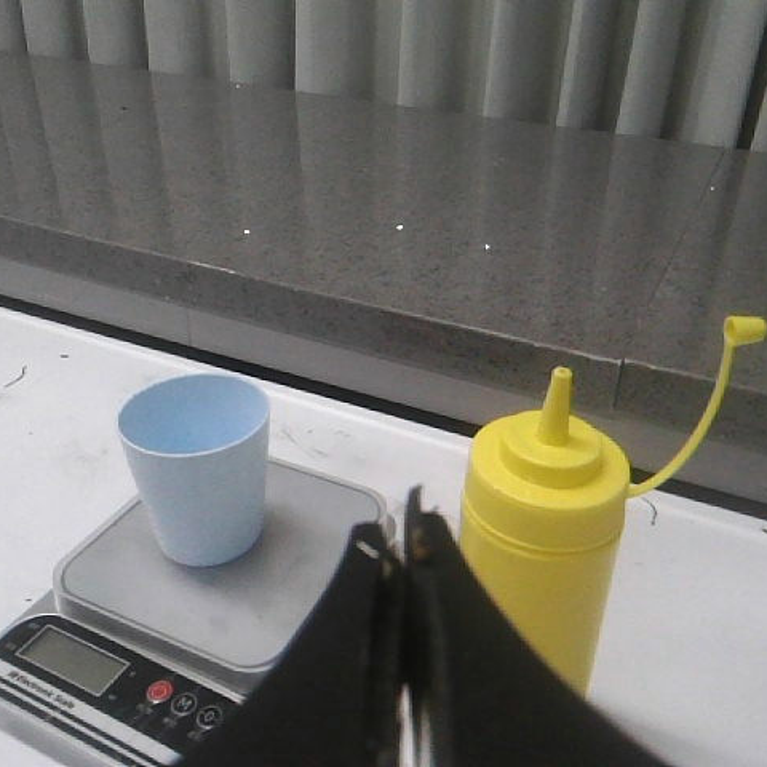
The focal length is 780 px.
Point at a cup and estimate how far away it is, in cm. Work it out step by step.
Pixel: (194, 430)
Edge pixels: (194, 374), (194, 564)
Apparent size = 564 - 374 = 190 px
Real size ≈ 10.1 cm
Depth = focal length × real size / apparent size = 780 × 10.1 / 190 = 41.5 cm
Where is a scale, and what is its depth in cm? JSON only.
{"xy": [133, 659], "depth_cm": 38.9}
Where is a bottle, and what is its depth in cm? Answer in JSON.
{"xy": [545, 491], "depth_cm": 29.4}
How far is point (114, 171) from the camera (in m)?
0.829
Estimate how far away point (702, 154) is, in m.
0.958
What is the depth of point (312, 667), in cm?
7.6
